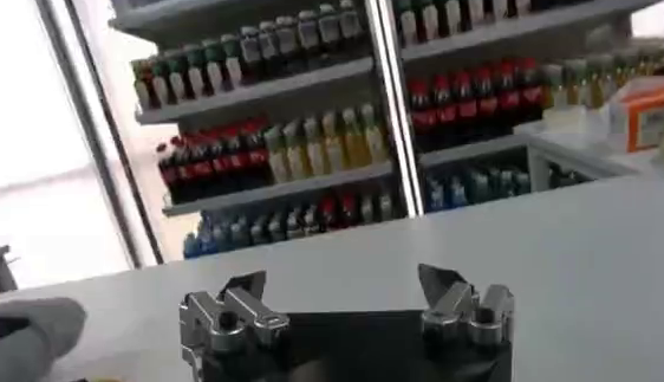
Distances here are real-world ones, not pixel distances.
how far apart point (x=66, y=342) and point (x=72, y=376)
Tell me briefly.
Going straight from point (x=66, y=342) to point (x=72, y=376) covers 5.6 cm.
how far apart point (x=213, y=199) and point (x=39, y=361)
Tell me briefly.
Going straight from point (x=213, y=199) to point (x=39, y=361) covers 111.4 cm.
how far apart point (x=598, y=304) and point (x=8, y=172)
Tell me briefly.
Going straight from point (x=598, y=304) to point (x=8, y=172) covers 290.6 cm.
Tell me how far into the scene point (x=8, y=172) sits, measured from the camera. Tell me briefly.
In camera coordinates, point (x=8, y=172) has a depth of 229.3 cm.
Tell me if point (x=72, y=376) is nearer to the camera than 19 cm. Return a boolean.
False
